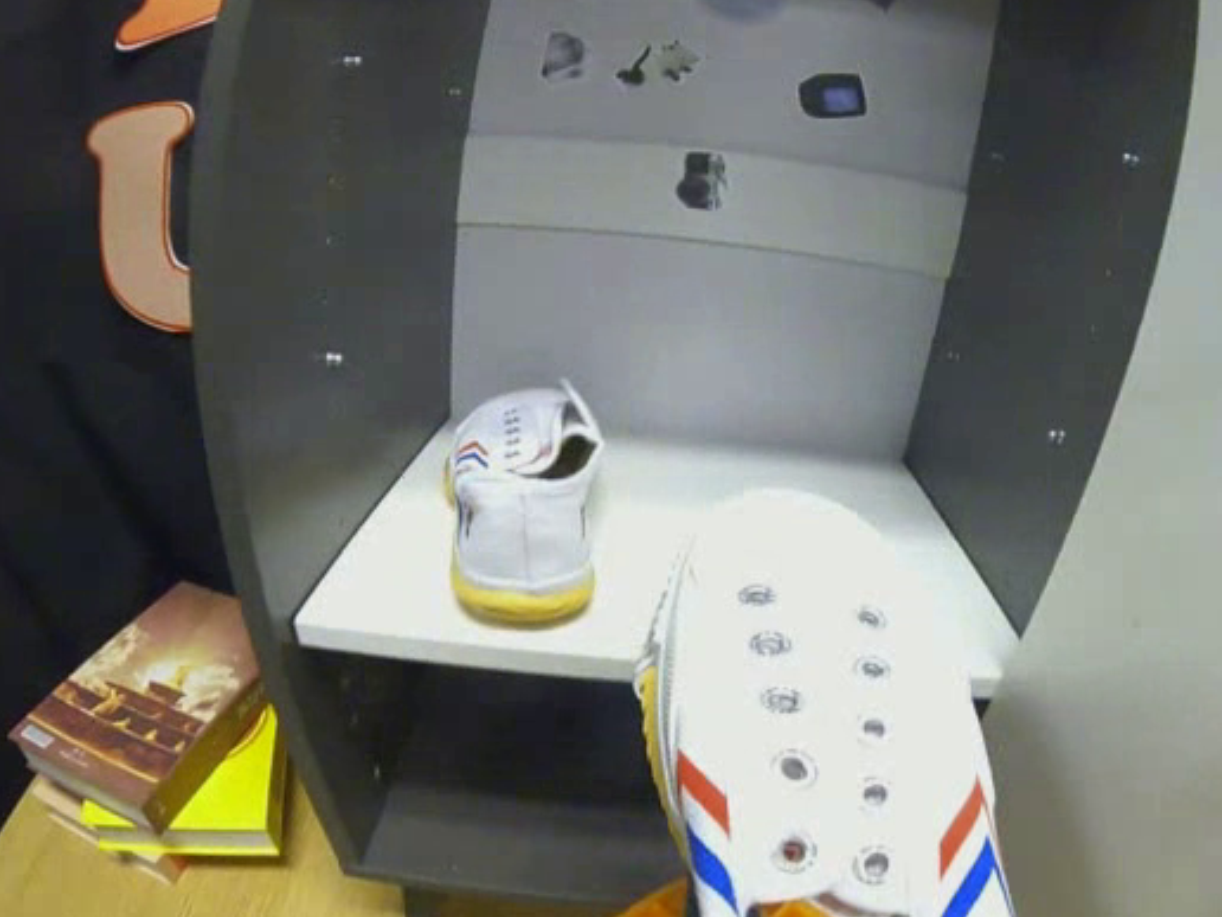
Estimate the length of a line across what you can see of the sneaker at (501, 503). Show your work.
Real span ≈ 5.3 cm
Opposite edges: (453, 503), (586, 503)
Span in the image = 586 - 453 = 133 px
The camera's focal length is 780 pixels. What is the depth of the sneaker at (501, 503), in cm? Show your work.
Distance = focal length * real span / span in the image = 780 * 5.3 / 133 = 31.1 cm
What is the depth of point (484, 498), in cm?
28.8
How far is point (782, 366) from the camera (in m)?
0.537
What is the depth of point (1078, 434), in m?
0.316
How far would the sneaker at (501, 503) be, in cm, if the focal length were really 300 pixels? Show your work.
Distance = focal length * real span / span in the image = 300 * 5.3 / 133 = 12.0 cm
